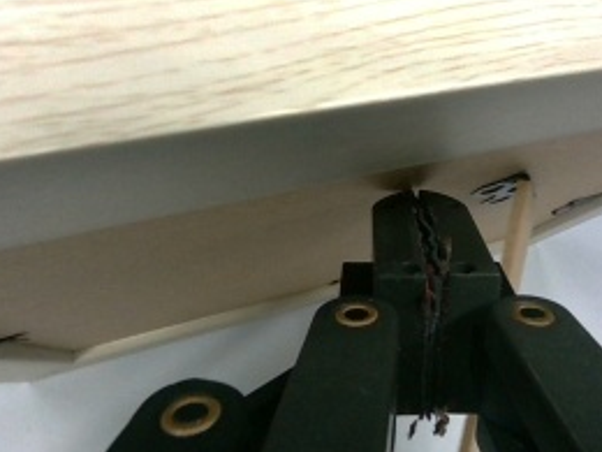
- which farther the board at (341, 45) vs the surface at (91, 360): The surface at (91, 360)
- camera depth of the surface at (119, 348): 22.0 centimeters
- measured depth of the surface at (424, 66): 7.1 centimeters
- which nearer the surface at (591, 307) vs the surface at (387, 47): The surface at (387, 47)
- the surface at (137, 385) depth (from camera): 21.7 centimeters
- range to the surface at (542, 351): 6.1 centimeters
